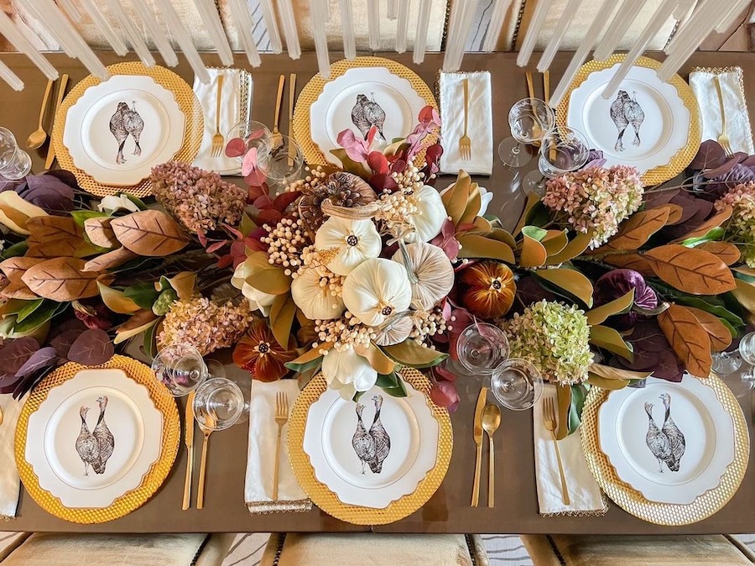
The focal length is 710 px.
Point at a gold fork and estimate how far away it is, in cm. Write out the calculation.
Location: (552, 428)
Opposite edges: (546, 397), (567, 504)
Span in pixels = sqrt((567 - 546)^2 + (504 - 397)^2) = 109 px
Physical span: about 21.4 cm
Distance = focal length * physical span / span in pixels = 710 * 21.4 / 109 = 139.4 cm
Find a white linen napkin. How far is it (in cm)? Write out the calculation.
Location: (268, 453)
Opposite edges: (268, 383), (273, 510)
Span in pixels = sqrt((273 - 268)^2 + (510 - 383)^2) = 127 px
Physical span: about 25.1 cm
Distance = focal length * physical span / span in pixels = 710 * 25.1 / 127 = 140.3 cm
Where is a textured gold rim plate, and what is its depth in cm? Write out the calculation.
Location: (151, 474)
Opposite edges: (33, 498), (166, 392)
Span in pixels = sqrt((166 - 33)^2 + (498 - 392)^2) = 170 px
Physical span: about 33.3 cm
Distance = focal length * physical span / span in pixels = 710 * 33.3 / 170 = 139.1 cm
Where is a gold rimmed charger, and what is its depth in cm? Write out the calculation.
Location: (635, 495)
Opposite edges: (588, 462), (746, 469)
Span in pixels = sqrt((746 - 588)^2 + (469 - 462)^2) = 158 px
Physical span: about 30.8 cm
Distance = focal length * physical span / span in pixels = 710 * 30.8 / 158 = 138.4 cm
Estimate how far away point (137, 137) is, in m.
1.534
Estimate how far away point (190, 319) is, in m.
1.226
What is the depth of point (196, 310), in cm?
123.2
